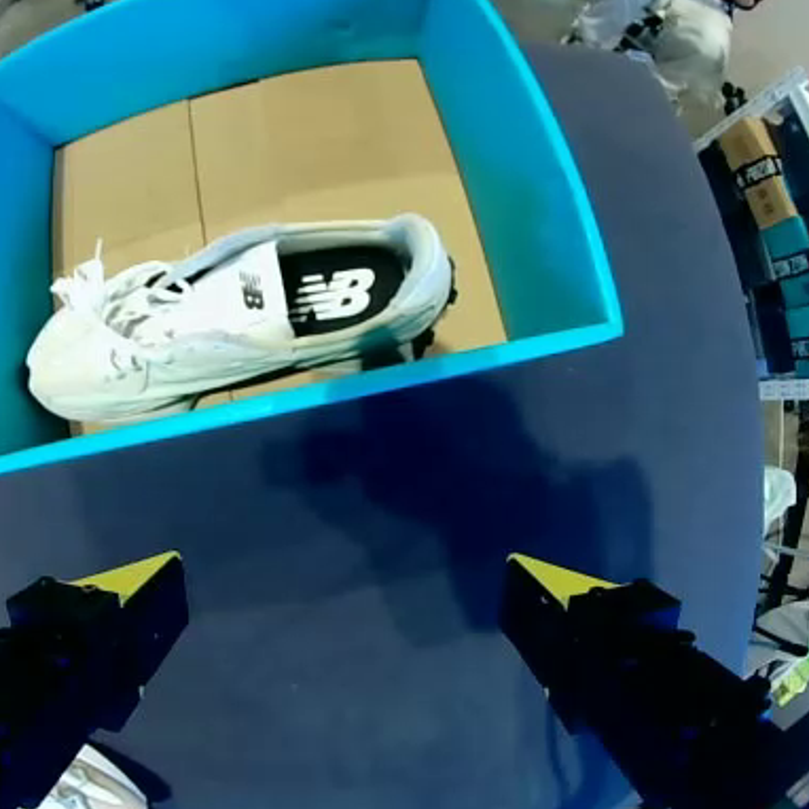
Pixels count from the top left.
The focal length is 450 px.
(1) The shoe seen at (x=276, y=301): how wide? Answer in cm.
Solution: roughly 8.0 cm
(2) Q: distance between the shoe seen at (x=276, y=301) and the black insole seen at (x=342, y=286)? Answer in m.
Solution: They're about 0.072 m apart.
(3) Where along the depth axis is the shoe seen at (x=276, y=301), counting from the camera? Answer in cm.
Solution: Somewhere near 21.3 cm.
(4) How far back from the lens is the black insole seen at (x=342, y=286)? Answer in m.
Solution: About 0.274 m from the camera.
